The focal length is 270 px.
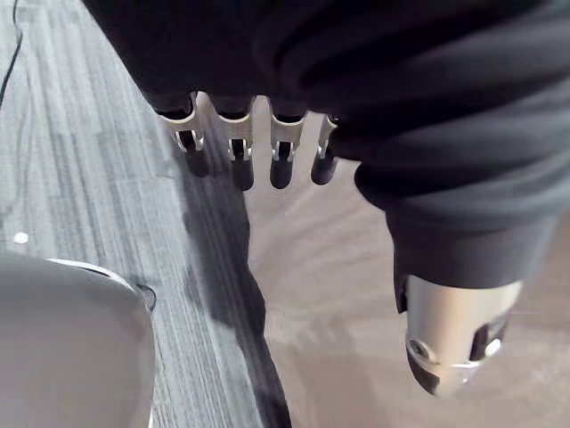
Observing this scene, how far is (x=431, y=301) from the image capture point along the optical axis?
72 mm

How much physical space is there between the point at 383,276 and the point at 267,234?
20.8cm

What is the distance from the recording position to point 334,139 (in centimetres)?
6.7

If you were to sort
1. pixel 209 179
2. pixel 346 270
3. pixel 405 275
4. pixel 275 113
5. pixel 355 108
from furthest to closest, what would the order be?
pixel 209 179 > pixel 346 270 > pixel 275 113 > pixel 405 275 > pixel 355 108

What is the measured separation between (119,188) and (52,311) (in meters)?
0.520

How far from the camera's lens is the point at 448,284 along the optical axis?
0.214 feet

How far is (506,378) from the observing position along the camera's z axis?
0.206 metres

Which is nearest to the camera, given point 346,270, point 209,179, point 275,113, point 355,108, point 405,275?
point 355,108

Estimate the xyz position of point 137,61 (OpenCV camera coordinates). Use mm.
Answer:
(-41, -43, 71)

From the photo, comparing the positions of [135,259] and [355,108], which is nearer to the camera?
[355,108]

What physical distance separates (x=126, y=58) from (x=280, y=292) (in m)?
0.404

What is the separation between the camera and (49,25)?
66.4cm

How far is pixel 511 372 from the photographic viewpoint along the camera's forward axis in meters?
0.203

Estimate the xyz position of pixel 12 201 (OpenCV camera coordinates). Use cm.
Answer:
(-55.7, -4.0, 53.1)

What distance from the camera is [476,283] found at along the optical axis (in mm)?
62

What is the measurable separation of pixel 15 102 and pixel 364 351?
2.801 ft

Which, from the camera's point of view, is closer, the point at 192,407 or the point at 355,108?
the point at 355,108

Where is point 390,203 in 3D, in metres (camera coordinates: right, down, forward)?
(0.023, -0.004, 0.063)

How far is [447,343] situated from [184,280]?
0.612m

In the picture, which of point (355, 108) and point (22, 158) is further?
point (22, 158)

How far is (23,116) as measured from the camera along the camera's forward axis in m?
0.581

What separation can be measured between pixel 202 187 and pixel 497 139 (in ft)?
2.276

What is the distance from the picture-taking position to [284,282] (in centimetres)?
43.2
